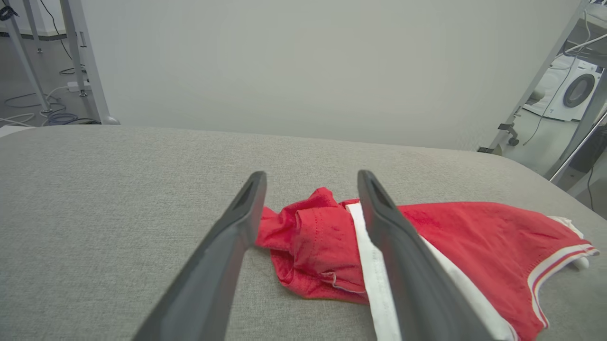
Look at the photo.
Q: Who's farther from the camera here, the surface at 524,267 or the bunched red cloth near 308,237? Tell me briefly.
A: The surface at 524,267 is farther.
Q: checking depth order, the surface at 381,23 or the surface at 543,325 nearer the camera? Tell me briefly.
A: the surface at 543,325
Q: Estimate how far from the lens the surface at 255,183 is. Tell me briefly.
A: That's 9.4 centimetres.
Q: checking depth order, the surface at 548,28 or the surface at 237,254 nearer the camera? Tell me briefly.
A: The surface at 237,254 is nearer.
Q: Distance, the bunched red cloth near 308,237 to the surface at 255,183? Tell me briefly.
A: Looks like 10.0 centimetres.
